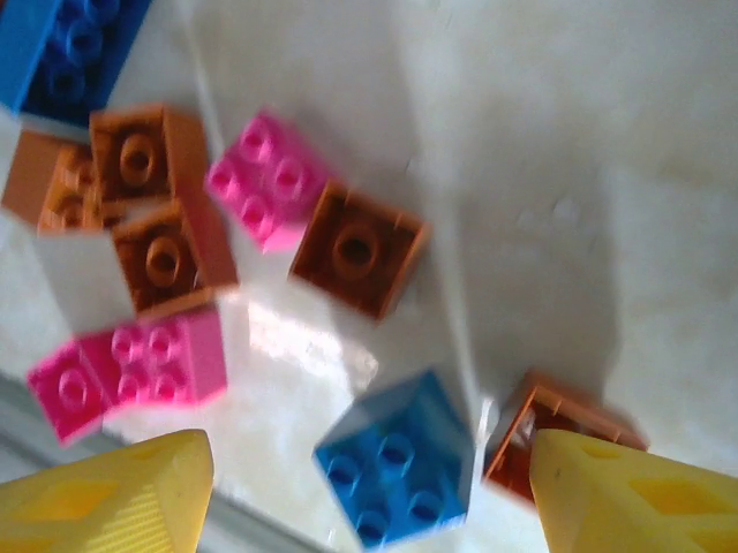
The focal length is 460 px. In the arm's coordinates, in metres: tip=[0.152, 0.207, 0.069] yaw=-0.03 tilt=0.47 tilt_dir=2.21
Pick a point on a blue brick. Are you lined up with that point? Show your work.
Blue brick: at (398, 462)
Going straight down, the gripper lands at: (403, 407)
Offset right in the picture ~ -0.001 m
Offset up in the picture ~ -0.012 m
Picture right, in the arm's axes = (cos(yaw), sin(yaw)) = (cos(-0.03), sin(-0.03)) = (1.000, -0.030)
Picture up, in the arm's axes = (-sin(yaw), cos(yaw)) = (0.030, 1.000)
Move = offset right * picture right + offset up * picture up = -0.001 * (1.000, -0.030) + (-0.012) * (0.030, 1.000) = (-0.001, -0.012) m
New position = tip + move = (0.152, 0.207) + (-0.001, -0.012) = (0.151, 0.195) m
Distance to move = sqrt((-0.001)**2 + (-0.012)**2) = 0.012 m
Lined up (within 0.02 m)? 0.012 < 0.02, so yes
